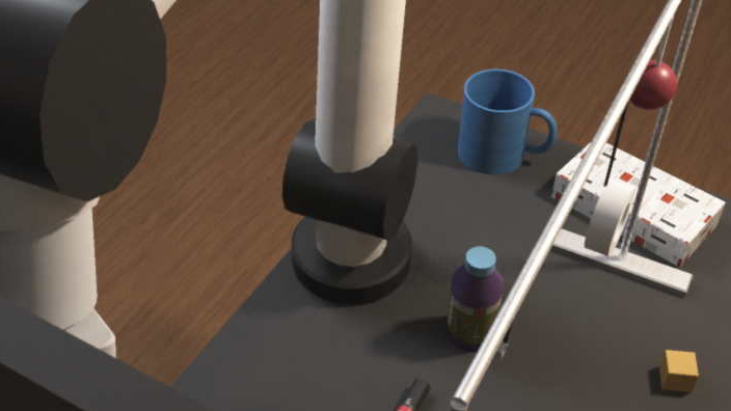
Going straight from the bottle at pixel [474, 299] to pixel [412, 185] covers 0.159 meters.
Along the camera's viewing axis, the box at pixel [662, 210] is 1.138 meters out.
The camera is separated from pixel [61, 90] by 0.422 meters.
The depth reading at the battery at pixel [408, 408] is 0.965 meters.
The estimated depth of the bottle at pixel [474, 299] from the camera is 0.979 meters.
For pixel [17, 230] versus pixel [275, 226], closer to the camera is pixel [17, 230].
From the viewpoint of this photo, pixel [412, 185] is 1.067 meters away.
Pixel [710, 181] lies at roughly 2.500 meters from the camera.
